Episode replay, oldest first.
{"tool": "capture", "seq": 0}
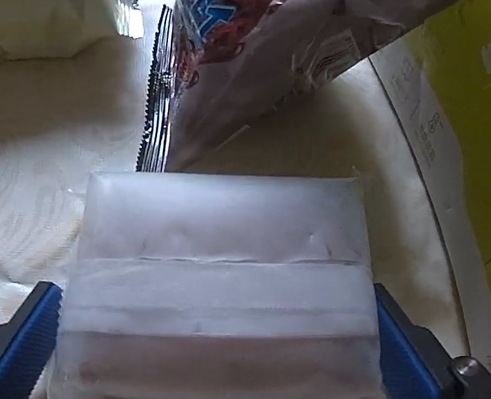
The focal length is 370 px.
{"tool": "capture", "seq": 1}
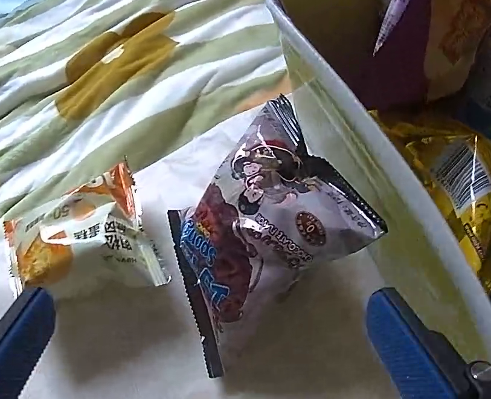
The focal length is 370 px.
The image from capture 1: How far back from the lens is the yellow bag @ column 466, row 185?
about 14.8 cm
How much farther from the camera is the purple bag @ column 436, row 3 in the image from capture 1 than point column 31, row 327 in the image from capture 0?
5.4 cm
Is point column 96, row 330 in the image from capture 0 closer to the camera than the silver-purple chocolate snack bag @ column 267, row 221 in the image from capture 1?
yes
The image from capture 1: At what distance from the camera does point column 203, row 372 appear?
about 21.7 cm
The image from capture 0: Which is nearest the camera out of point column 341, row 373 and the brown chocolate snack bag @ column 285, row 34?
point column 341, row 373
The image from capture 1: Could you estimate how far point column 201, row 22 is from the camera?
about 66.2 cm
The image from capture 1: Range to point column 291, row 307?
about 22.6 cm
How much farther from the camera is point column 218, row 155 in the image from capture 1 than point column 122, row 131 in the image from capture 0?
15.8 cm
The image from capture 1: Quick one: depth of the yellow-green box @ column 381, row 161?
about 13.0 cm
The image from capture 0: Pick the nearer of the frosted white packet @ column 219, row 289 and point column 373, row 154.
the frosted white packet @ column 219, row 289
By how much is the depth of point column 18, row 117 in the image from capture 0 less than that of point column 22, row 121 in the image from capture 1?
50.4 cm
